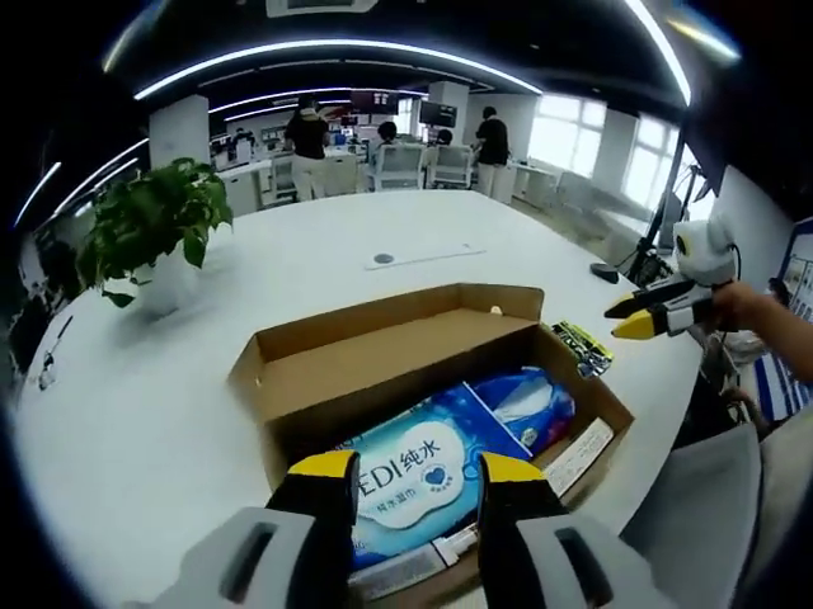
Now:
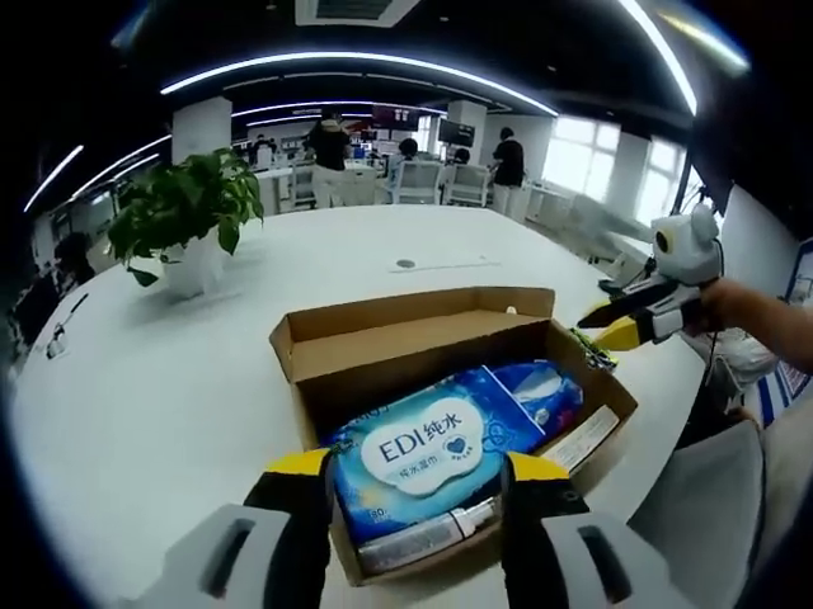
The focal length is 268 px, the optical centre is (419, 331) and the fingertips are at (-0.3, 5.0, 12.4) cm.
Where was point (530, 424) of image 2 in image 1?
[516, 446]
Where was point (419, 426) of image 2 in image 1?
[396, 457]
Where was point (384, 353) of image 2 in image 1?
[358, 378]
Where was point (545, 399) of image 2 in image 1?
[533, 416]
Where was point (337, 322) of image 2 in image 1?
[309, 337]
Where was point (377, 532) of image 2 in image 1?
[361, 563]
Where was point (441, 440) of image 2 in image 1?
[419, 470]
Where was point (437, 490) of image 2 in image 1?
[417, 522]
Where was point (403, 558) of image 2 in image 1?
[387, 589]
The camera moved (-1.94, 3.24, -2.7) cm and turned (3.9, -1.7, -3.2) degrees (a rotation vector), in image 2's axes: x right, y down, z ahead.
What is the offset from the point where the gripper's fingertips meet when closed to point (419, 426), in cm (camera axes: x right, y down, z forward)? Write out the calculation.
Same point in image 1: (396, 457)
Lens distortion: too large to triangulate
Depth by eye ≈ 22.4 cm
Right of the camera ≈ 0.0 cm
Down from the camera ≈ 8.4 cm
From the fingertips = (right, down, depth) - fingertips = (0.0, 8.4, 22.4) - (-0.3, 5.0, 12.4) = (0.3, 3.4, 10.0) cm
Would closing now pinch that exact spot? no
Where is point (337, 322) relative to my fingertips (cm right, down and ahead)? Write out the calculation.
Same point in image 1: (309, 337)
Lens distortion: small
With the camera's turn undone = (309, 337) rotated by (-3.9, 1.7, 3.2) degrees = (317, 349)
Disparity in y = 349 - 322 = 27 px
Pixels from centre = 349 - 331 = 18 px
Depth = (focal length × move down - pixels from centre × move ahead) / disparity = (268 × 3.24 - 18 × (-2.7)) / 27 = (868.32 - (-48.6)) / 27 = 916.92 / 27 = 34.0 cm
Right of the camera ≈ -10.8 cm
Down from the camera ≈ -1.1 cm
From the fingertips = (right, down, depth) - fingertips = (-10.8, -1.1, 34.0) - (-0.3, 5.0, 12.4) = (-10.5, -6.1, 21.6) cm
Would closing now pinch that exact spot? no
